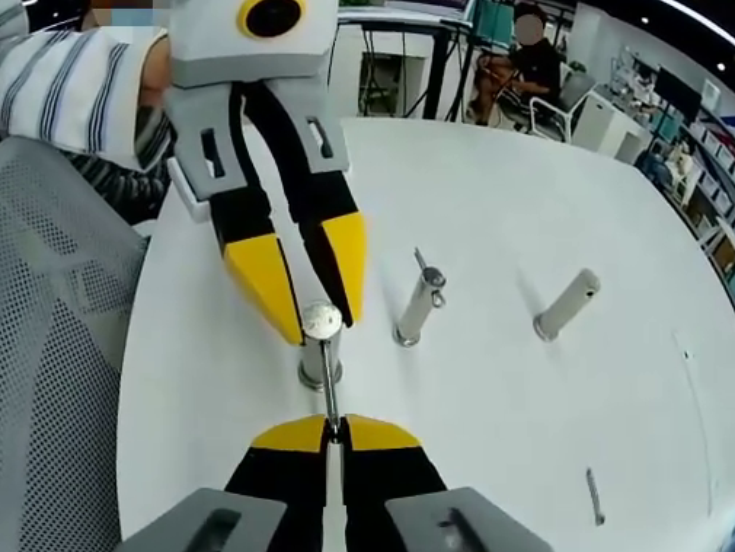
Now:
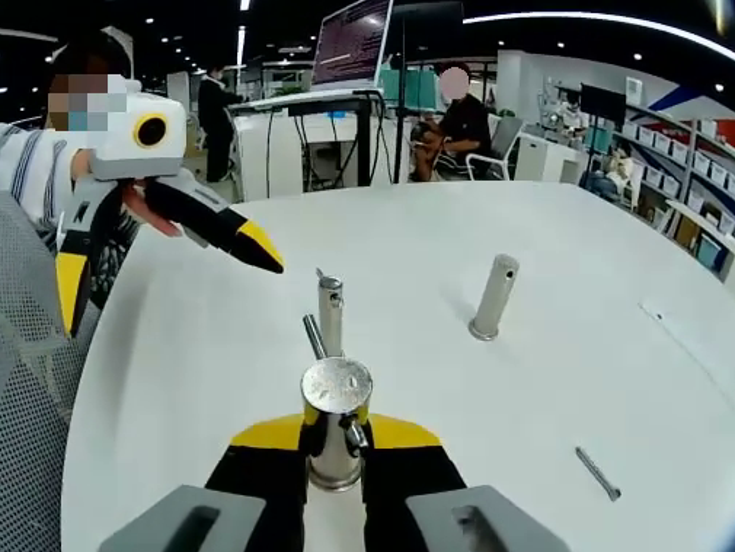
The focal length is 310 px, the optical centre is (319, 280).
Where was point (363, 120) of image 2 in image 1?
[440, 46]
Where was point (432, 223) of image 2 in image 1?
[509, 183]
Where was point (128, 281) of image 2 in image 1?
[179, 207]
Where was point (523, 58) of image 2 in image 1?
[602, 19]
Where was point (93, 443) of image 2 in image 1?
[149, 409]
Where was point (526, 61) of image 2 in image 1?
[605, 22]
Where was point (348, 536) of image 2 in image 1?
hidden
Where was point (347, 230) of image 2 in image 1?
[423, 174]
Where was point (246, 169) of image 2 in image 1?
hidden
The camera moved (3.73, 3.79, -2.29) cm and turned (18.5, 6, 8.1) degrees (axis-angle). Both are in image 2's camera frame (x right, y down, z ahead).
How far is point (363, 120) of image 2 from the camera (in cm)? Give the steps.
Match in image 1: (440, 46)
Lens distortion: too large to triangulate
Estimated depth ≈ 70.5 cm
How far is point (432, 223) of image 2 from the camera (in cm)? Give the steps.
Match in image 1: (509, 183)
Lens distortion: too large to triangulate
Estimated depth ≈ 39.3 cm
